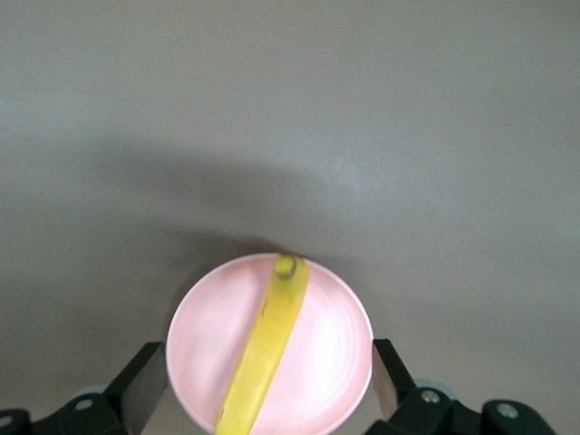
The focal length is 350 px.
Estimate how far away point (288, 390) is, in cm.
34.6
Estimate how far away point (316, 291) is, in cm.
33.2
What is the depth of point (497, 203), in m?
0.336
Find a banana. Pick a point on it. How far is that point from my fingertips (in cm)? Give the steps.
Where the fingertips would meet: pixel (269, 346), depth ~ 16.4 cm
Banana: pixel (285, 294), depth ~ 30.1 cm
Ahead = object depth - fingertip depth = 30.1 - 16.4 = 13.7 cm
Right of the fingertips ~ 0.5 cm
Down from the fingertips ~ 0.5 cm
Distance = sqrt(ahead**2 + right**2 + down**2) = sqrt(13.7**2 + 0.5**2 + 0.5**2) = 13.7 cm
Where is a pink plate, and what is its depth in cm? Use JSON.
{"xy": [319, 385], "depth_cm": 34.4}
